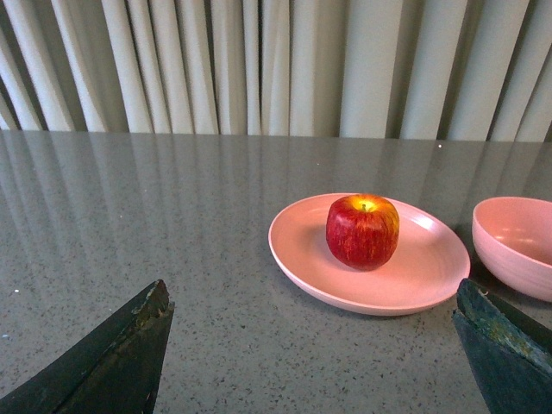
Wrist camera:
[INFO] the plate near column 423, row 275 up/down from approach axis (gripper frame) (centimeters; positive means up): -15
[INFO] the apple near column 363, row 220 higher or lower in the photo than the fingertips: higher
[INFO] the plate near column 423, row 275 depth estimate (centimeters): 33
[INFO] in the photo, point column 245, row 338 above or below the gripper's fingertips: below
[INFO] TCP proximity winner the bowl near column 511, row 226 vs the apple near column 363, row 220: apple
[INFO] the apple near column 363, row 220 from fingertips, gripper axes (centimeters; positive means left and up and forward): -7, -9, 18
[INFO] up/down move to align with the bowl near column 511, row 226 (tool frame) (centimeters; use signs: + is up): -13
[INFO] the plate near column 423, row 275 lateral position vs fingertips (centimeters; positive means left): -13
